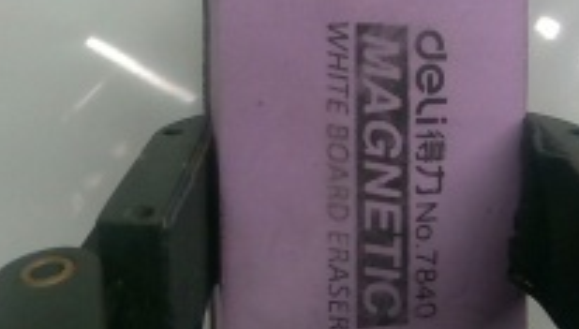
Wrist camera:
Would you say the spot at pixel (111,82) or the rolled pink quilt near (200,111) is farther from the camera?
no rolled pink quilt in view

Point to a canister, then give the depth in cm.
no canister in view

